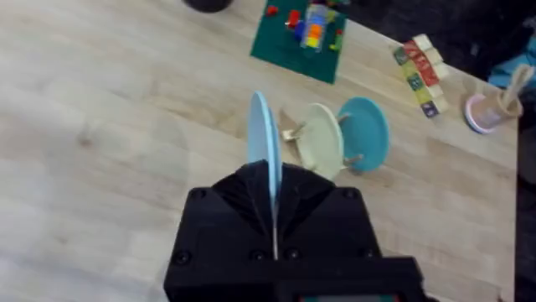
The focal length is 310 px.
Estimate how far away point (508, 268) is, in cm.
54.8
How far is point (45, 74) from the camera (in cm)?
44.1
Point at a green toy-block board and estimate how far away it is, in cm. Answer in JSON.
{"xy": [278, 49], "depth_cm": 54.5}
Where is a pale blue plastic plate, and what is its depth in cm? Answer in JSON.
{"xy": [363, 127], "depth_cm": 46.2}
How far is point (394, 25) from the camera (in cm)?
182.3
